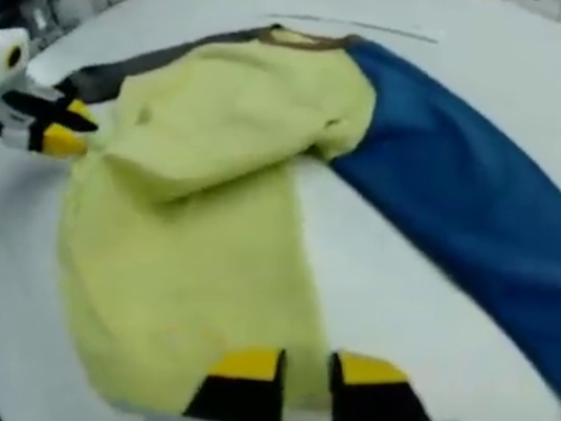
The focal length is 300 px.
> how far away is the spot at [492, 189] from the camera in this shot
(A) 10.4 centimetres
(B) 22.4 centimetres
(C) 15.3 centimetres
C
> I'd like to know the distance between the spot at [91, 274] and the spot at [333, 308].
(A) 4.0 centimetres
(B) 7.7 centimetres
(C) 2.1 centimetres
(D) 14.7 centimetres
D
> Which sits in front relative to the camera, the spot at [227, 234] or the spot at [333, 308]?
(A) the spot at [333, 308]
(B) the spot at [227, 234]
A
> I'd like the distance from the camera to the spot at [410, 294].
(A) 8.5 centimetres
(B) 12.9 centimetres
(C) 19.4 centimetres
B
